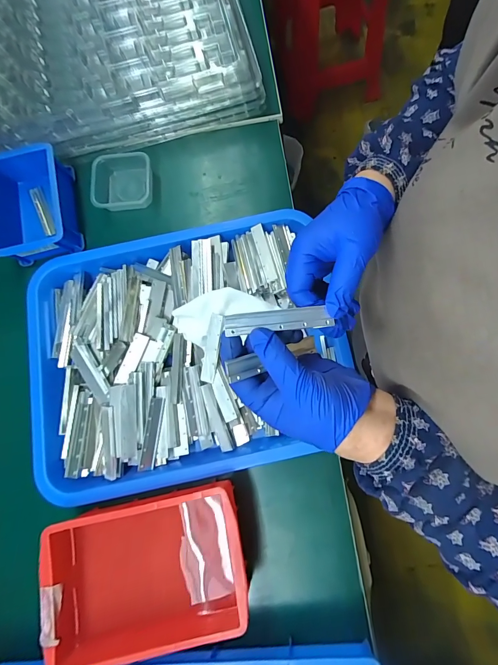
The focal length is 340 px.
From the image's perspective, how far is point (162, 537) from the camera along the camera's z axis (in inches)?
19.00

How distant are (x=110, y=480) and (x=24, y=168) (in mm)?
435

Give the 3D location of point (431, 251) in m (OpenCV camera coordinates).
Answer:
(0.130, -0.058, 0.217)

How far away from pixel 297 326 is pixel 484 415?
5.26 inches

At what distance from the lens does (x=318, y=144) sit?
1.29m

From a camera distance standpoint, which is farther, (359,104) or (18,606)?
(359,104)

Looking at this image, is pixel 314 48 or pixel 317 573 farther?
pixel 314 48

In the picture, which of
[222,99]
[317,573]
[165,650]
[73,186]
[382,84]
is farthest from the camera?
[382,84]

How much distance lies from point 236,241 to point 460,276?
0.31 meters

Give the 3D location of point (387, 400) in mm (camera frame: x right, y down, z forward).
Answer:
(109, 50, 255)

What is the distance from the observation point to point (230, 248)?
45.8 cm

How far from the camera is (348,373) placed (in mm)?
263

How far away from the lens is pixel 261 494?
44.2cm

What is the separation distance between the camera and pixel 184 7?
1.567ft

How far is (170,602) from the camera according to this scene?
1.411 feet

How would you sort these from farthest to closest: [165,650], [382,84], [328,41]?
[328,41], [382,84], [165,650]

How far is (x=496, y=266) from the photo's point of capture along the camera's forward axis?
18.3 centimetres

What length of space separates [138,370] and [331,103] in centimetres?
129.6

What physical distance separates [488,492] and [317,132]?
1.40 meters

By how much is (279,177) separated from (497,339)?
1.300 feet

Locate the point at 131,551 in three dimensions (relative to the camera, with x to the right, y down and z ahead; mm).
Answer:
(-133, 258, 472)

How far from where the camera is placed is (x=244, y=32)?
1.470 feet

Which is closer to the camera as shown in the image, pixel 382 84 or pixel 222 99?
pixel 222 99
